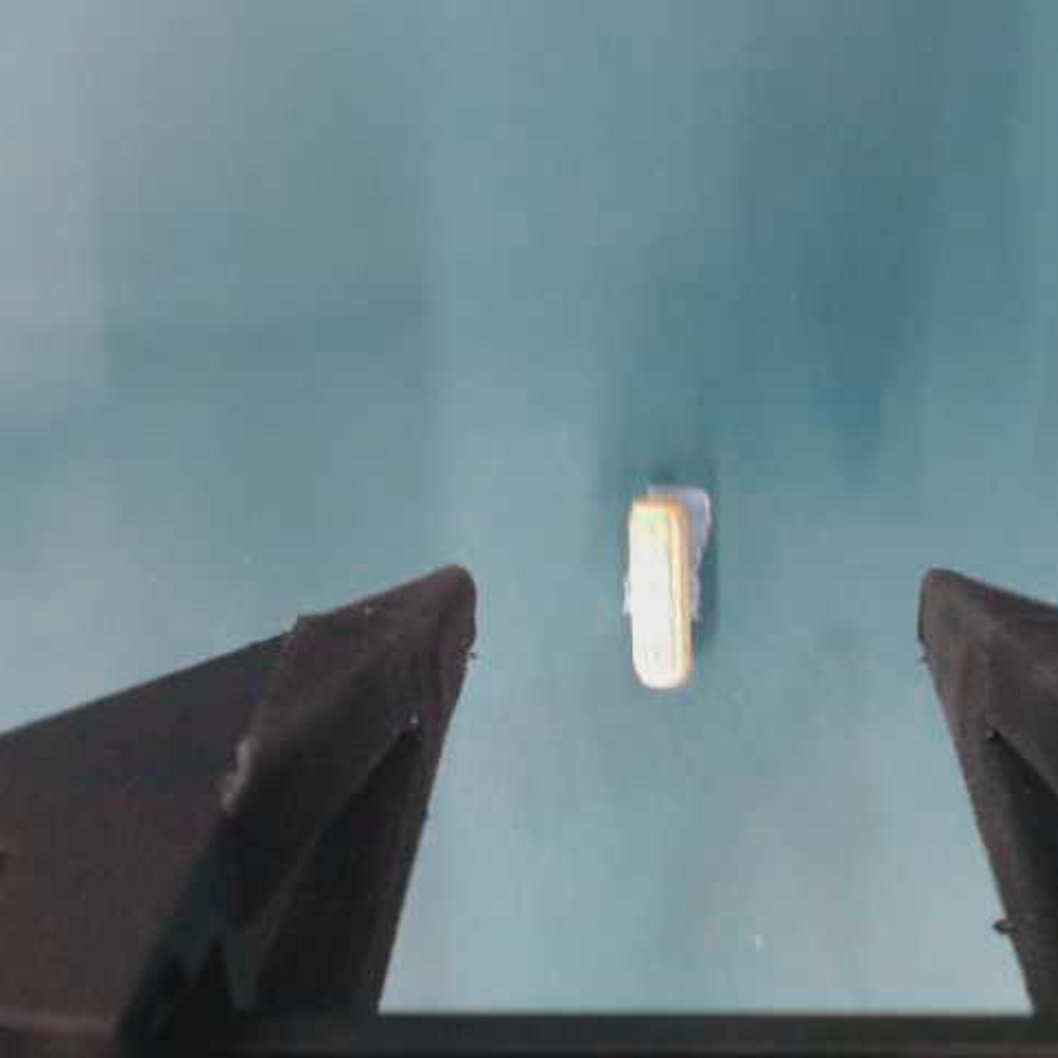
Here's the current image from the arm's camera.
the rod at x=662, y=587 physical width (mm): 10
